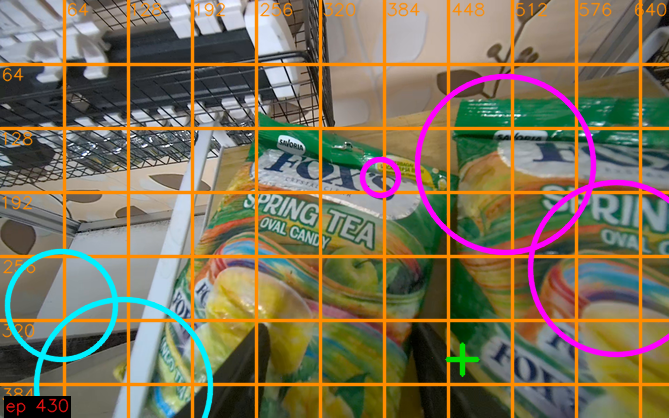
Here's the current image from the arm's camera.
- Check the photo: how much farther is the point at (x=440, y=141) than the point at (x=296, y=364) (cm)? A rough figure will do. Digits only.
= 6
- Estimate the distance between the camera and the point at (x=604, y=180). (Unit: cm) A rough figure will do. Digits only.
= 9
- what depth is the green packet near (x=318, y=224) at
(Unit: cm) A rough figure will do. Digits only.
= 11
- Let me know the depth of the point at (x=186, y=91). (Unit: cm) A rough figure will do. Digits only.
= 14
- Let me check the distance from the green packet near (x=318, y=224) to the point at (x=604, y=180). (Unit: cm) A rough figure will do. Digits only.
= 11
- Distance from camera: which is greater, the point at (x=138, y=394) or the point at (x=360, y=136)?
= point at (x=360, y=136)
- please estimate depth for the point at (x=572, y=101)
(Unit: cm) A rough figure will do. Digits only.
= 11
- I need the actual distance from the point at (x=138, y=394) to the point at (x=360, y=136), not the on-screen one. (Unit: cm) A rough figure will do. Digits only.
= 17
